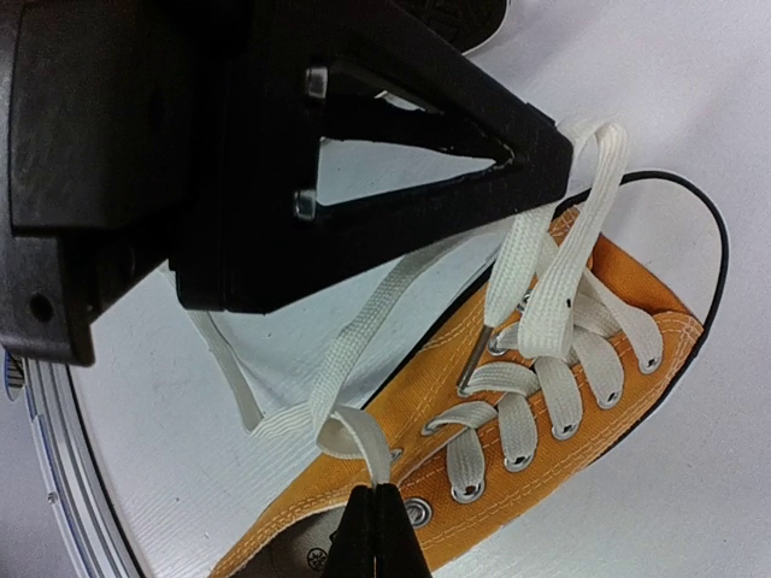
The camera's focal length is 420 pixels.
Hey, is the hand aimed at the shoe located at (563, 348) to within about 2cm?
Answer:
no
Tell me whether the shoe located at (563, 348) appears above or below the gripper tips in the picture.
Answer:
above
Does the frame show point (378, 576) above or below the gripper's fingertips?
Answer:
below
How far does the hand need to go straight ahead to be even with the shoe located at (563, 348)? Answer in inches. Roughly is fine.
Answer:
1in
